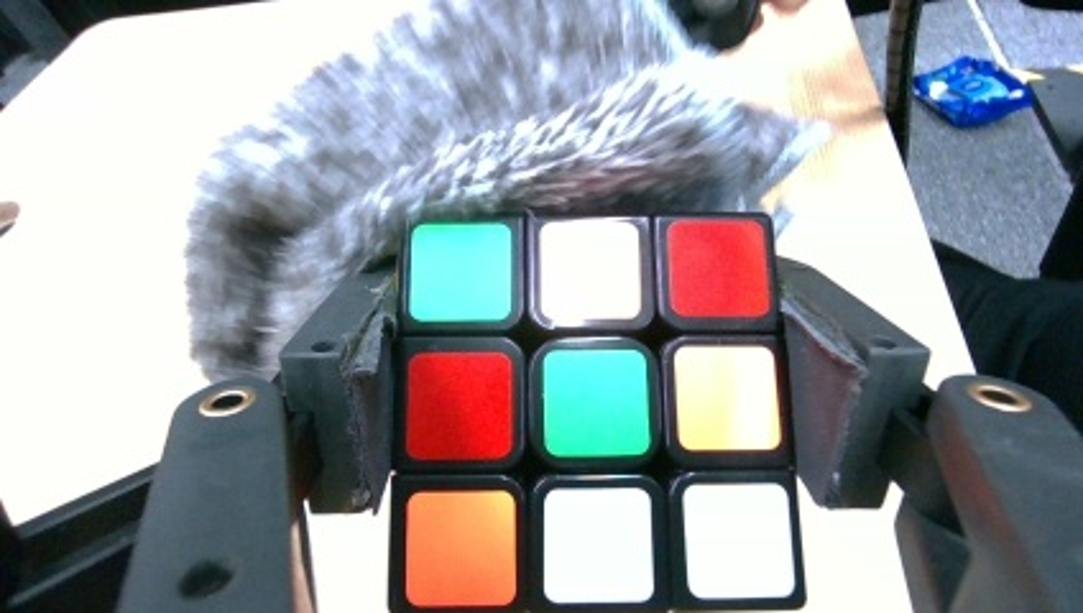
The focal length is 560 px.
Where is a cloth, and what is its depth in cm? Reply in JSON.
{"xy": [512, 126], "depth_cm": 11.4}
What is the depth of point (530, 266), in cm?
9.0
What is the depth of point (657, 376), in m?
0.086
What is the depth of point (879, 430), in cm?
7.3
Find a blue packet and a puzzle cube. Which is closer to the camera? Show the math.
Blue packet: at (974, 85), depth ≈ 118.1 cm
Puzzle cube: at (591, 407), depth ≈ 8.5 cm
Comparison: 8.5 < 118.1
Answer: puzzle cube
